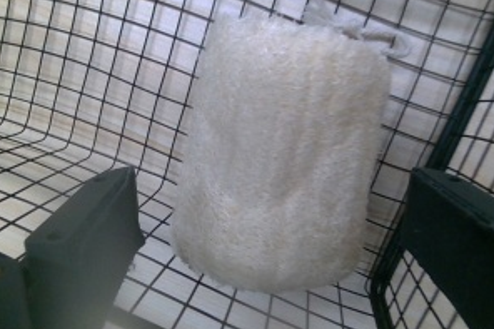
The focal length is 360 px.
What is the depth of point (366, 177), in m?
0.11
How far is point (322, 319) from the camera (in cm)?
17.0
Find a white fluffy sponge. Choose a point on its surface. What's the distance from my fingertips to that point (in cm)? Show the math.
Where the fingertips would meet: pixel (266, 186), depth ≈ 11.2 cm
White fluffy sponge: pixel (282, 157), depth ≈ 9.9 cm
Ahead = object depth - fingertip depth = 9.9 - 11.2 = -1.3 cm
Right of the fingertips ≈ 0.3 cm
Down from the fingertips ≈ -0.8 cm
Distance = √(ahead² + right² + down²) = √((-1.3)² + 0.3² + (-0.8)²) = 1.6 cm
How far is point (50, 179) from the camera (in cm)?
19.2
